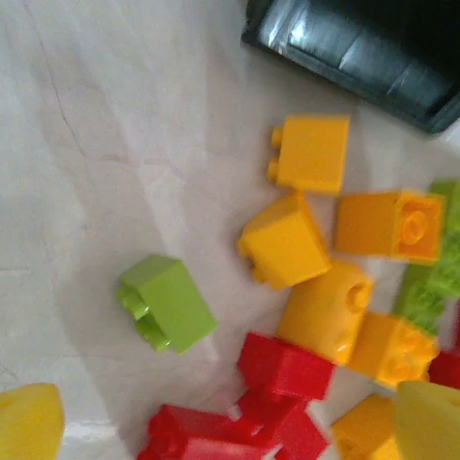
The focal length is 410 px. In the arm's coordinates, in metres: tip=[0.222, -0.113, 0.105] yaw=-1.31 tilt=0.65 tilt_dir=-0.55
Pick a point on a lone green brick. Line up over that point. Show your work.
Lone green brick: pixel (167, 303)
Where the gripper would land: (121, 329)
Offset right in the image ≈ 0.008 m
Offset up in the image ≈ 0.014 m
Image right, in the arm's axes = (cos(yaw), sin(yaw)) = (cos(-1.31), sin(-1.31)) = (0.258, -0.966)
Image up, in the arm's axes = (-sin(yaw), cos(yaw)) = (0.966, 0.258)
Move = offset right × image right + offset up × image up = 0.008 × (0.258, -0.966) + 0.014 × (0.966, 0.258) = (0.016, -0.004) m
Target = tip + move = (0.222, -0.113) + (0.016, -0.004) = (0.238, -0.117) m
Length of the move = √(0.016² + (-0.004)²) = 0.016 m
Already lined up (within 0.02 m)? 0.016 < 0.02, so yes
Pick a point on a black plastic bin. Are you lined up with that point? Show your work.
Black plastic bin: pixel (395, 62)
Where the gripper would land: (121, 329)
Offset right in the image ≈ 0.109 m
Offset up in the image ≈ 0.115 m
Image right, in the arm's axes = (cos(yaw), sin(yaw)) = (cos(-1.31), sin(-1.31)) = (0.258, -0.966)
Image up, in the arm's axes = (-sin(yaw), cos(yaw)) = (0.966, 0.258)
Move = offset right × image right + offset up × image up = 0.109 × (0.258, -0.966) + 0.115 × (0.966, 0.258) = (0.139, -0.076) m
Target = tip + move = (0.222, -0.113) + (0.139, -0.076) = (0.361, -0.189) m
Length of the move = √(0.139² + (-0.076)²) = 0.158 m
Lined up (within 0.02 m)? 0.158 ≥ 0.02, so no
